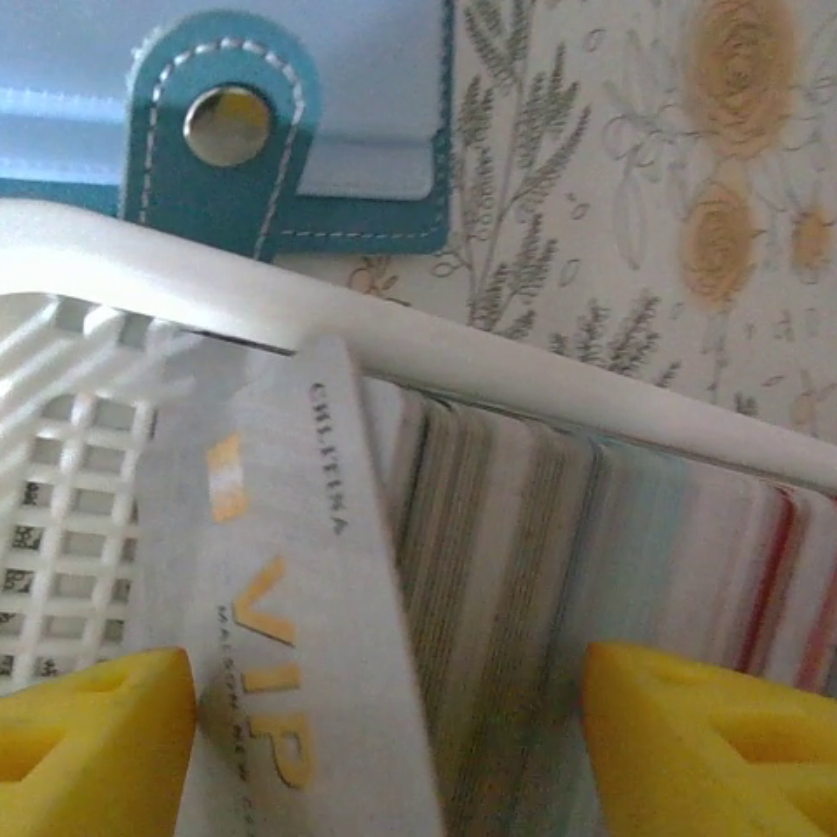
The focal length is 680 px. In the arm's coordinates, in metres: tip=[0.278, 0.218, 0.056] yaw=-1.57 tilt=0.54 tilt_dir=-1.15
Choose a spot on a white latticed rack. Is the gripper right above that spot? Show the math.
White latticed rack: pixel (550, 375)
Going straight down, the gripper lands at: (388, 677)
Offset right in the picture ≈ 0.030 m
Offset up in the picture ≈ 0.038 m
Picture right, in the arm's axes = (cos(yaw), sin(yaw)) = (cos(-1.57), sin(-1.57)) = (0.001, -1.000)
Picture up, in the arm's axes = (-sin(yaw), cos(yaw)) = (1.000, 0.001)
Move = offset right × picture right + offset up × picture up = 0.030 × (0.001, -1.000) + 0.038 × (1.000, 0.001) = (0.038, -0.030) m
Goal = tip + move = (0.278, 0.218) + (0.038, -0.030) = (0.316, 0.188) m
Distance to move = √(0.038² + (-0.030)²) = 0.048 m
Lined up (within 0.02 m)? 0.048 ≥ 0.02, so no
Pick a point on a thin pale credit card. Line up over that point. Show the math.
Thin pale credit card: pixel (314, 663)
Going straight down, the gripper lands at: (388, 677)
Offset right in the picture ≈ -0.016 m
Offset up in the picture ≈ 0.013 m
Picture right, in the arm's axes = (cos(yaw), sin(yaw)) = (cos(-1.57), sin(-1.57)) = (0.001, -1.000)
Picture up, in the arm's axes = (-sin(yaw), cos(yaw)) = (1.000, 0.001)
Move = offset right × picture right + offset up × picture up = -0.016 × (0.001, -1.000) + 0.013 × (1.000, 0.001) = (0.013, 0.016) m
Goal = tip + move = (0.278, 0.218) + (0.013, 0.016) = (0.291, 0.234) m
Distance to move = √(0.013² + 0.016²) = 0.021 m
Lined up to begin with (within 0.02 m)? 0.021 ≥ 0.02, so no
